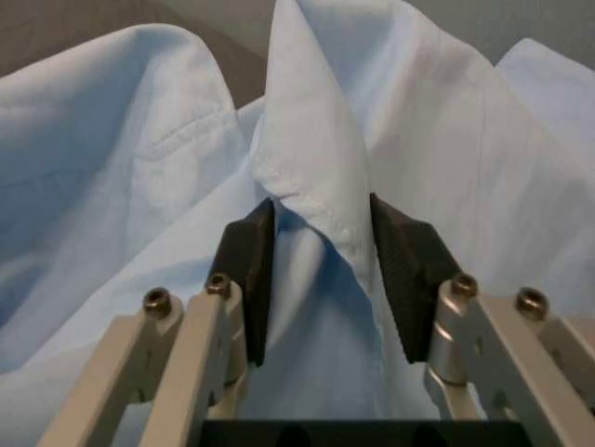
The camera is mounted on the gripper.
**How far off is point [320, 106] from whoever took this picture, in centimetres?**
14.0cm

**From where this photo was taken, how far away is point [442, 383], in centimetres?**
9.1cm

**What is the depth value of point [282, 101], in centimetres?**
14.0cm

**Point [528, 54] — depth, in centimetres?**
27.6cm

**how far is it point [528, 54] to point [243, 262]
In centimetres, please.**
32.0cm

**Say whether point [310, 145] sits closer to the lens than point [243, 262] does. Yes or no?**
no

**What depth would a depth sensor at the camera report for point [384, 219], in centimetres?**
12.2cm

